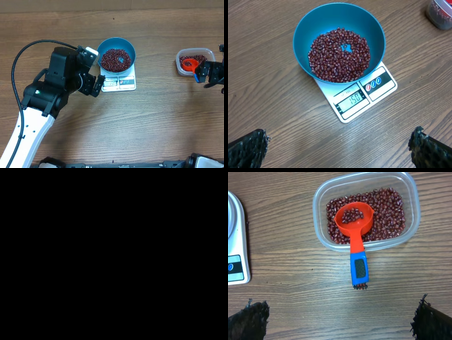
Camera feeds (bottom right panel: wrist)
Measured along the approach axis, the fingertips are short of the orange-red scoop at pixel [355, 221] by 20.4 cm.
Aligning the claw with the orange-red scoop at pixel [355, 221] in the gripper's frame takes 2.1 cm to the right and 1.3 cm up.
